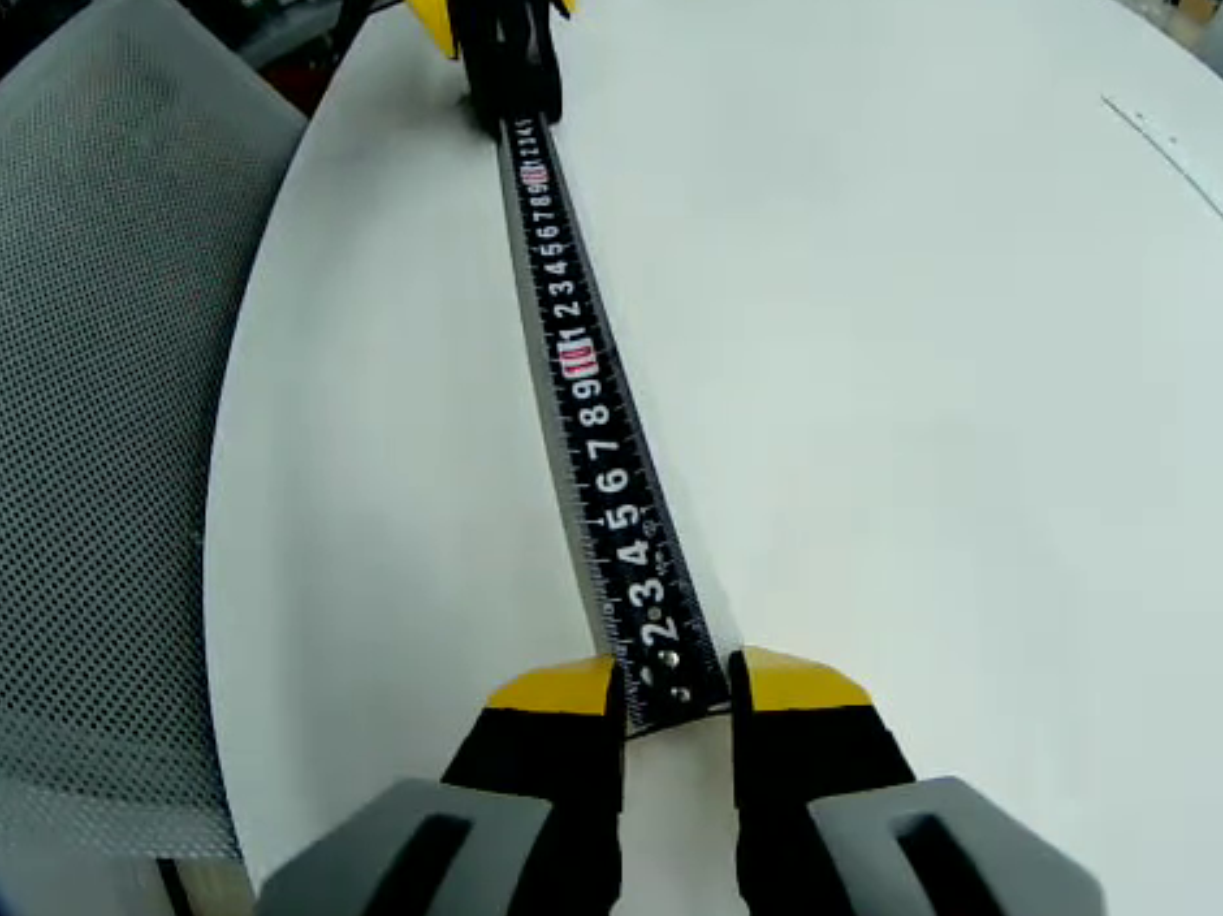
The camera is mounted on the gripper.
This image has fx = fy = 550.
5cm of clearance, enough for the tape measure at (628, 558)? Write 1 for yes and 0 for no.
1

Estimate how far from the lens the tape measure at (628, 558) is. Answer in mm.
129

